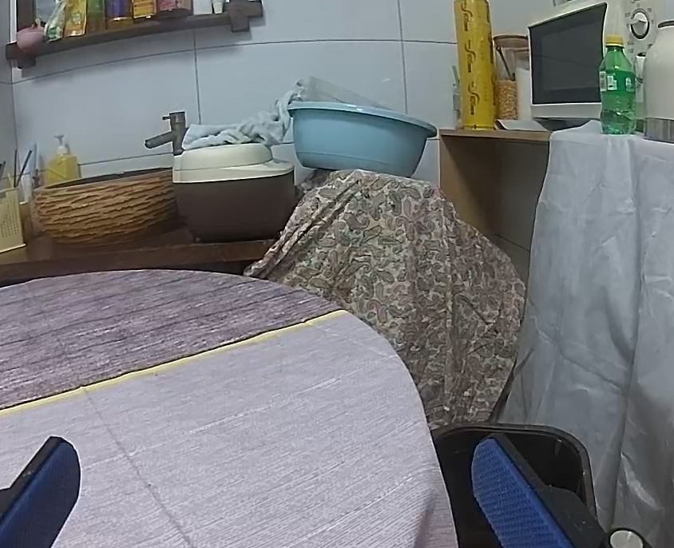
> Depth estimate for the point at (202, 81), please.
About 126.1 centimetres from the camera.
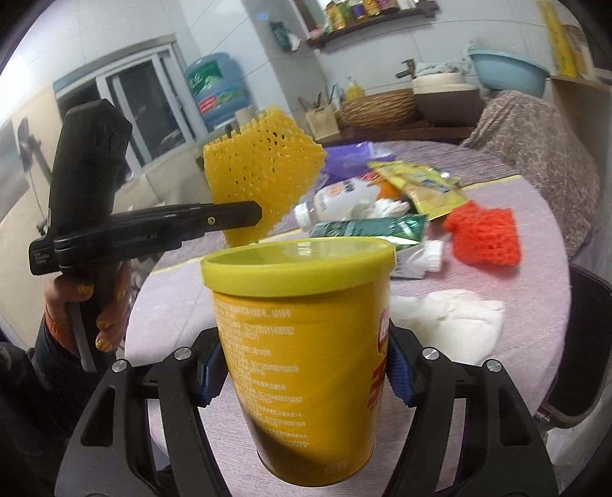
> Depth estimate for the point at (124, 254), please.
About 8.4 centimetres from the camera.
